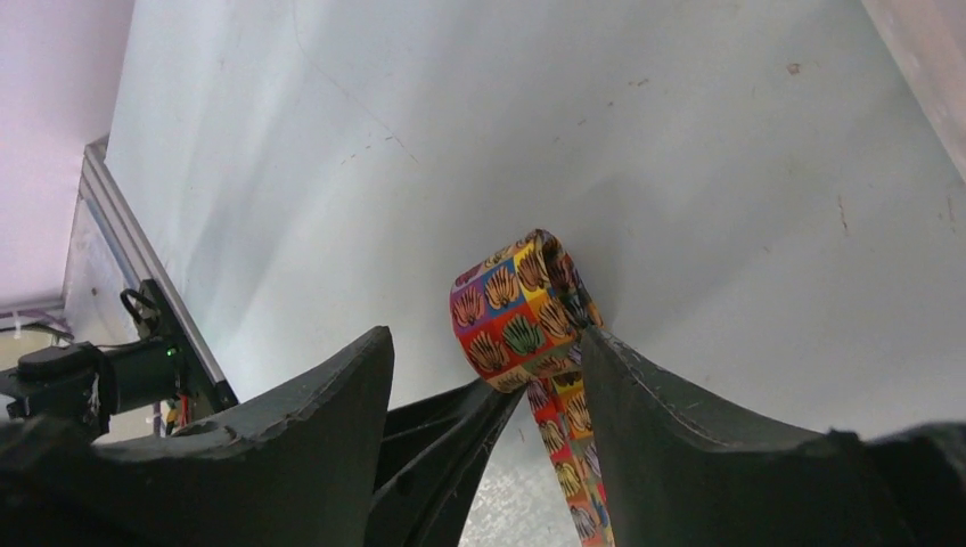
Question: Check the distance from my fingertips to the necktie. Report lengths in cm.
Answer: 5.8 centimeters

